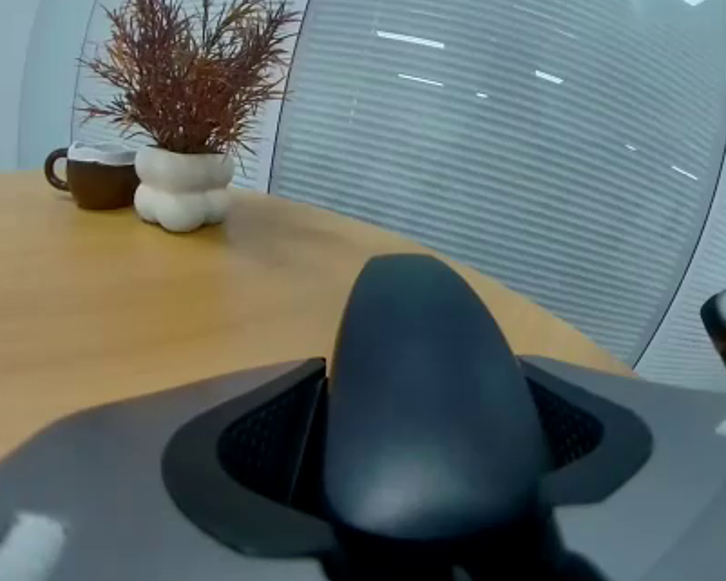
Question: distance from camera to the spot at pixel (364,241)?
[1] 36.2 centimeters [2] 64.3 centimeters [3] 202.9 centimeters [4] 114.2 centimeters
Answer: 1

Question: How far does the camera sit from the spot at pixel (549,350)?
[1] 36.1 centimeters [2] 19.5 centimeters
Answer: 2

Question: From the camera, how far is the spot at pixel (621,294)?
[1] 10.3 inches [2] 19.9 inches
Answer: 2

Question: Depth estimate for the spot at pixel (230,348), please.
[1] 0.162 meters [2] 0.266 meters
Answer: 1

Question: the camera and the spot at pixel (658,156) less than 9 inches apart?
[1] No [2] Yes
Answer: 1

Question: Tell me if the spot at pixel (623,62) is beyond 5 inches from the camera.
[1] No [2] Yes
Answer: 2

